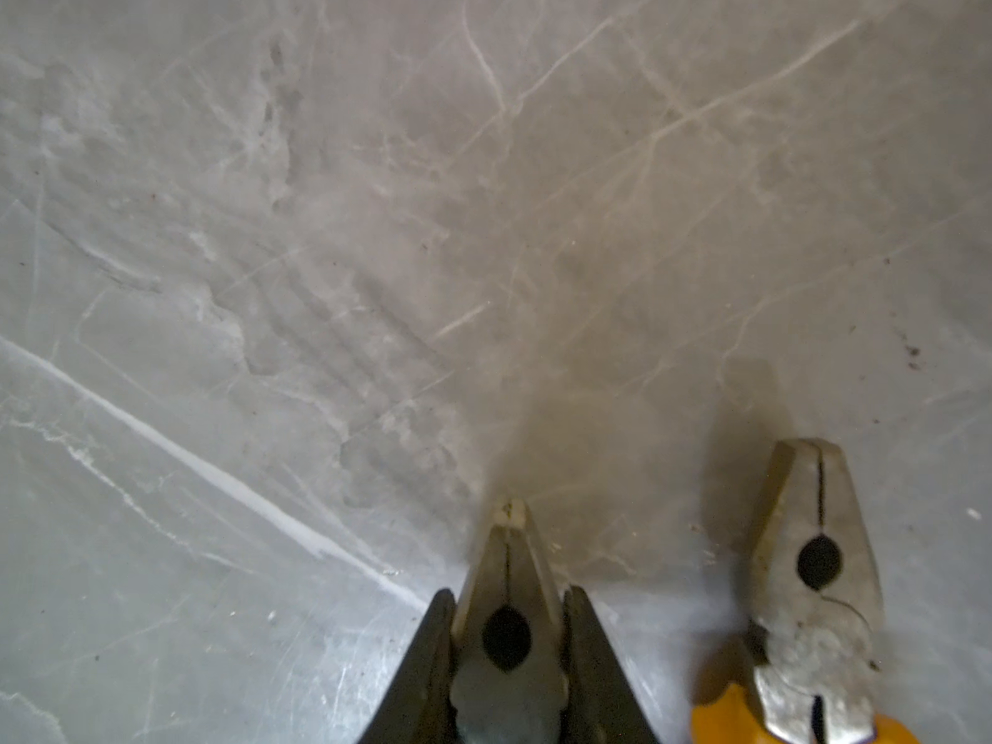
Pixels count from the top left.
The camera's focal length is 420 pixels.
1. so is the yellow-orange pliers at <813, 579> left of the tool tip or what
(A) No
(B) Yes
A
